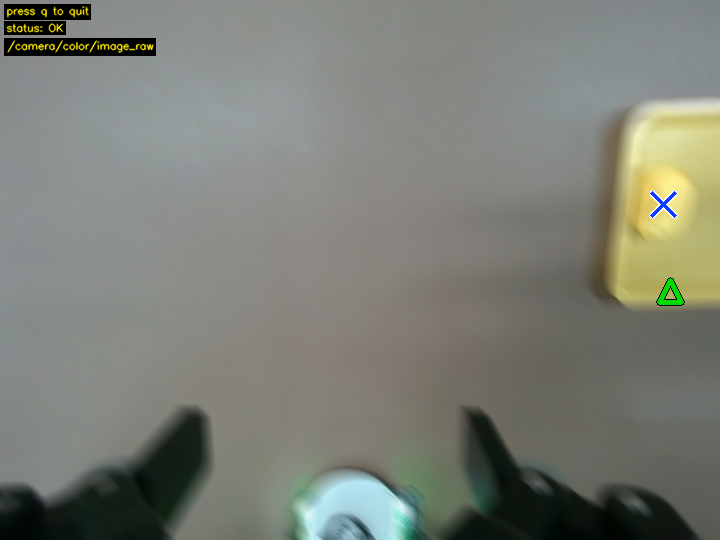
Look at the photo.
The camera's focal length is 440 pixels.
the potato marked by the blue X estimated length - 92 mm
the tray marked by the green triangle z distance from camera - 599 mm
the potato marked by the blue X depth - 544 mm
